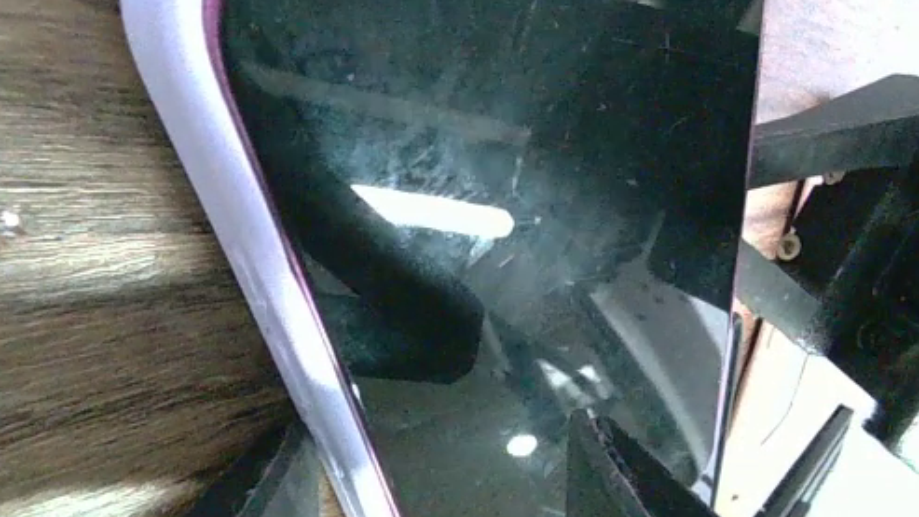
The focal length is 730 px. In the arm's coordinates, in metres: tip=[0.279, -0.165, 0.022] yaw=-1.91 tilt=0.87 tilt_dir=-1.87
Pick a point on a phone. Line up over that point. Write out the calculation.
Phone: at (440, 12)
Going straight down, the gripper lands at: (437, 460)
Gap right in the picture ~ 0.002 m
Gap up in the picture ~ 0.057 m
Picture right, in the arm's axes = (cos(yaw), sin(yaw)) = (cos(-1.91), sin(-1.91)) = (-0.333, -0.943)
Picture up, in the arm's axes = (-sin(yaw), cos(yaw)) = (0.943, -0.333)
Move = gap right * picture right + gap up * picture up = 0.002 * (-0.333, -0.943) + 0.057 * (0.943, -0.333) = (0.053, -0.021) m
New position = tip + move = (0.279, -0.165) + (0.053, -0.021) = (0.332, -0.186) m
Distance to move = sqrt(0.053**2 + (-0.021)**2) = 0.057 m
Lined up already (within 0.02 m)? 0.057 >= 0.02, so no
